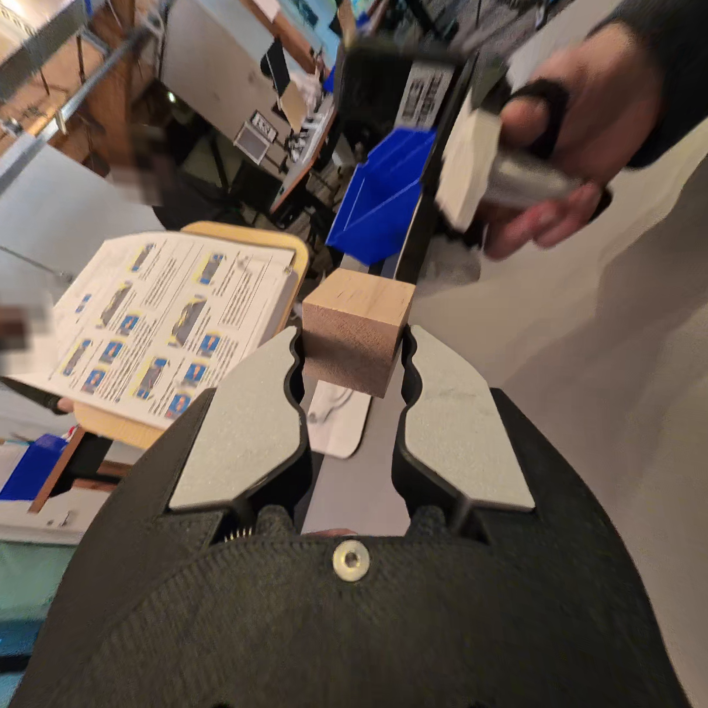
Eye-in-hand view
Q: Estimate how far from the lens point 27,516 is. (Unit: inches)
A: Approximately 107.8 in.
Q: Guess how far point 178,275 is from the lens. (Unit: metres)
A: 0.446 m or so.
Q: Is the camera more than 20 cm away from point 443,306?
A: Yes
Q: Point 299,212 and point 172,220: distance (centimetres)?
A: roughly 164.2 cm
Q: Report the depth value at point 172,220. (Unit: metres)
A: It's 1.719 m away.
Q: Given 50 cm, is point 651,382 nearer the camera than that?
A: Yes
